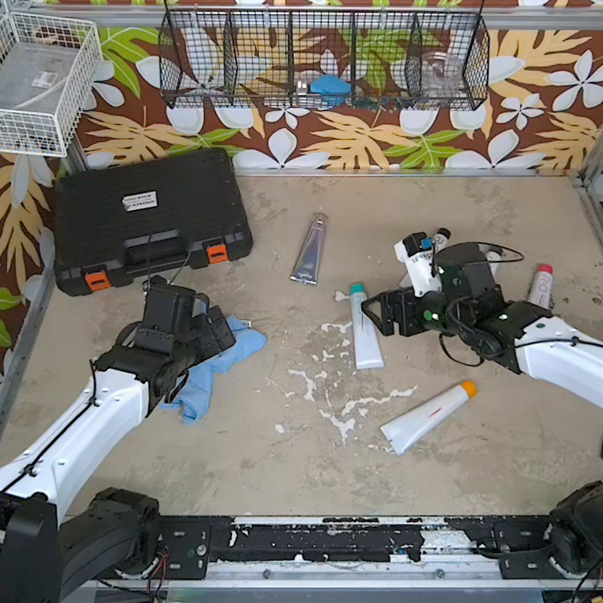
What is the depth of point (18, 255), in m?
1.012
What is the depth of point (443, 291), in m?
0.712
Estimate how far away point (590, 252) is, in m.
1.118
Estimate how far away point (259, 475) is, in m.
0.824
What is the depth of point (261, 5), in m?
0.945
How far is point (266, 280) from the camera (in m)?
1.051
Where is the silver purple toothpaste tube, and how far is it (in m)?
(305, 271), 1.057 m
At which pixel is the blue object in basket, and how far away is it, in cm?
(334, 89), 96.0 cm
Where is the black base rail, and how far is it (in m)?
(520, 546), 0.757 m
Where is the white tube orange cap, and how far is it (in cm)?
(402, 429), 85.7 cm
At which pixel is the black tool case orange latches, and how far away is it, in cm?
(135, 218), 104.4 cm
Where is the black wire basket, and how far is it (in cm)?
(275, 48), 100.4 cm
